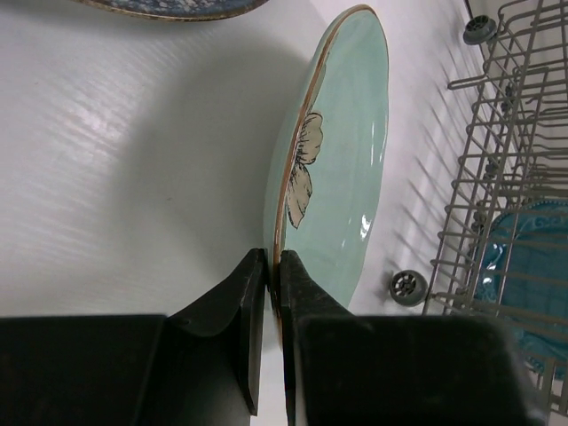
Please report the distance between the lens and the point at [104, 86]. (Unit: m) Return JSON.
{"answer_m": 0.148}
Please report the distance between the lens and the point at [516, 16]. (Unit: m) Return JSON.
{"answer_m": 0.421}
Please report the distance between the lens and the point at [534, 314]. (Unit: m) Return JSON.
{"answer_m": 0.296}
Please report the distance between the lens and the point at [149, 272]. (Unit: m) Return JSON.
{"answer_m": 0.167}
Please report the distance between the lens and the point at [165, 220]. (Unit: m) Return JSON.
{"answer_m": 0.172}
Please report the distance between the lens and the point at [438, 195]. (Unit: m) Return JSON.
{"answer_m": 0.413}
